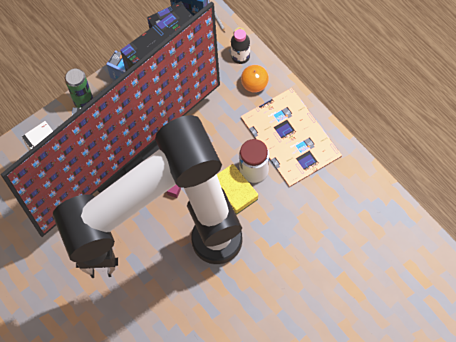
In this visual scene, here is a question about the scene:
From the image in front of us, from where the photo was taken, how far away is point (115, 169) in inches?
86.33

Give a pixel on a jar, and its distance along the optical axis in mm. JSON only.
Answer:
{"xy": [254, 160], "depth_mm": 2178}

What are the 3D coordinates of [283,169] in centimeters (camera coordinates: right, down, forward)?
(14.1, -0.3, 228.3)

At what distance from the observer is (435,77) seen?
3.164 meters

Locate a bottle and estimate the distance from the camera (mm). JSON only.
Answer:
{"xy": [240, 47], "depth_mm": 2351}

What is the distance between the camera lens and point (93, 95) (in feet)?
7.864

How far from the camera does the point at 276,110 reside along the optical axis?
235.3 centimetres

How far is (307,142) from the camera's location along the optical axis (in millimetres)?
2312

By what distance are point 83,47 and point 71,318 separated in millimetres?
1375

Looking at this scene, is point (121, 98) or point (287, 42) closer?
point (121, 98)

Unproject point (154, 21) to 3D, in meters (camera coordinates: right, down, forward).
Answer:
(-0.188, -0.382, 2.284)

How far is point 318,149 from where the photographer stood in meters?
2.303

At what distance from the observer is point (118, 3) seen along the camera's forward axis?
131.08 inches

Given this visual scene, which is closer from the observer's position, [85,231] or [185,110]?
[85,231]

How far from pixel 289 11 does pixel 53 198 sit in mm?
1533

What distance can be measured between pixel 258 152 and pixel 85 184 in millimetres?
423

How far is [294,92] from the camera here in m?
2.373

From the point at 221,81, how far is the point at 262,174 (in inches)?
12.32

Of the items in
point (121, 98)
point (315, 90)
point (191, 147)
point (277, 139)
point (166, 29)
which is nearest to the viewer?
point (191, 147)
